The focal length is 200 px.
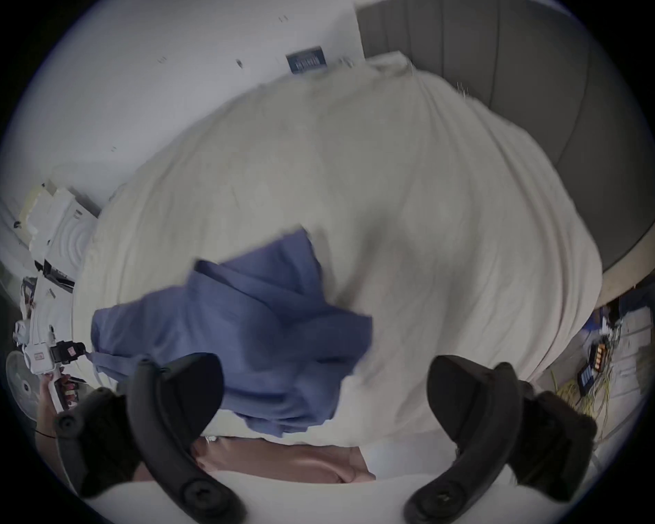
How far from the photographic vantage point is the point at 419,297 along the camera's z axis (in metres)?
0.155

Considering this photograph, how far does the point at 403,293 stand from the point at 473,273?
7.1 cm

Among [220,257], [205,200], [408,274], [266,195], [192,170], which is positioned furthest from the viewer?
[192,170]

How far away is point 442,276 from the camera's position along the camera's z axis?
0.156 meters

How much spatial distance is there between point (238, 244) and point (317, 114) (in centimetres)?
29.0

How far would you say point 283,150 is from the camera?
28.5cm

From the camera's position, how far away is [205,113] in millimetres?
708

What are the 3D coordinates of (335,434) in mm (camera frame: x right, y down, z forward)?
(8, 163, 137)

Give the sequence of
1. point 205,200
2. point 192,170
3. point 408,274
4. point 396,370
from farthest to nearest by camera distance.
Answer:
point 192,170
point 205,200
point 408,274
point 396,370

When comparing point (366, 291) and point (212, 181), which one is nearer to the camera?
point (366, 291)

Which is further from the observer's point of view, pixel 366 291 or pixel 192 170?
pixel 192 170

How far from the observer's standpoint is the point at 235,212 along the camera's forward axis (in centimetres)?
25.6

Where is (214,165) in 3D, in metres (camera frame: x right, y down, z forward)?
(-0.236, -0.201, 0.333)

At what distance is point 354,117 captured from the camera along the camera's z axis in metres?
0.278

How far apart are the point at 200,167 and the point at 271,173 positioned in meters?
0.239

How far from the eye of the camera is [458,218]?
16.8 cm

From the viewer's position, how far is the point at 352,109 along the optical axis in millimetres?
290

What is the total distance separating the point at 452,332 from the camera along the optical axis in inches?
5.46

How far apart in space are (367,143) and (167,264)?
366mm

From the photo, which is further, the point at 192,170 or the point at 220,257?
the point at 192,170

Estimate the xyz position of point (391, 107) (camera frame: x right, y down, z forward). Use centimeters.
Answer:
(11.5, -27.9, 26.8)

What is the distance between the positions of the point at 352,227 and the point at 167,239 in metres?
0.330

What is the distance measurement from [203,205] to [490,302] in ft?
1.355
